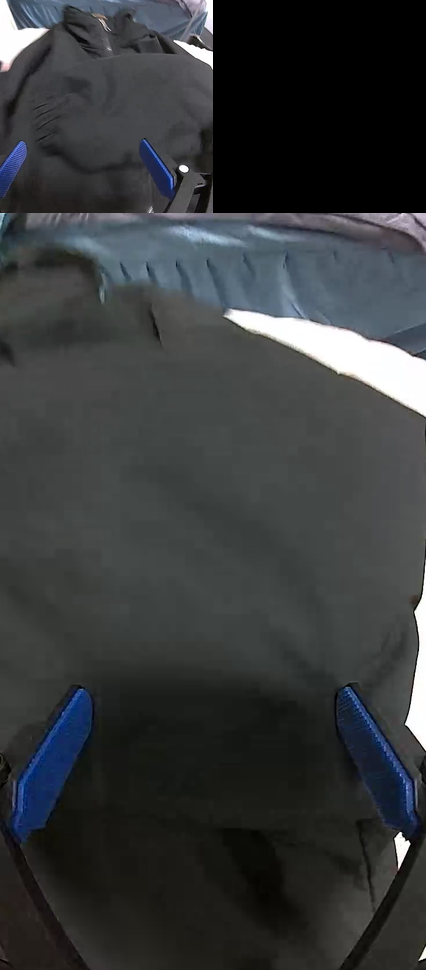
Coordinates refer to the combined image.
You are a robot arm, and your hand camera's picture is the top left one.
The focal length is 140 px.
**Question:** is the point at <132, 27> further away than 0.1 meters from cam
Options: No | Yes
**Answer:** Yes

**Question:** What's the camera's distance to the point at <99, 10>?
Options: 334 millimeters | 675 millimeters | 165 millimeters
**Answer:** 675 millimeters

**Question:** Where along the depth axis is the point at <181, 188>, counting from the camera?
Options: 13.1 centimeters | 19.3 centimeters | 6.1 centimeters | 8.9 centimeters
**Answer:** 6.1 centimeters

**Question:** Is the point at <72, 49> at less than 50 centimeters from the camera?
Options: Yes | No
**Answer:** Yes

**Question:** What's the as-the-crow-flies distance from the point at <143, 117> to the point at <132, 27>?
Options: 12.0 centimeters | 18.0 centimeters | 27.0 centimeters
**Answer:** 18.0 centimeters

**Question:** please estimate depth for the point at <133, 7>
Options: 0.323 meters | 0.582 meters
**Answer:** 0.582 meters

